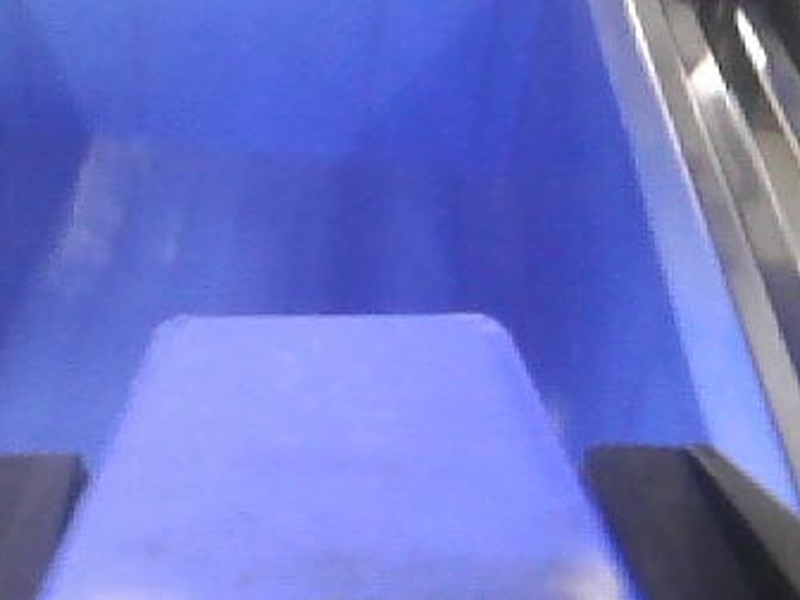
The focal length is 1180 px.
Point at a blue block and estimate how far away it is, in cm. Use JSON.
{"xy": [341, 594], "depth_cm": 7.5}
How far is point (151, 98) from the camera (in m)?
0.70
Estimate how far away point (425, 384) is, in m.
0.10
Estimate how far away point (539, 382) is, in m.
0.56
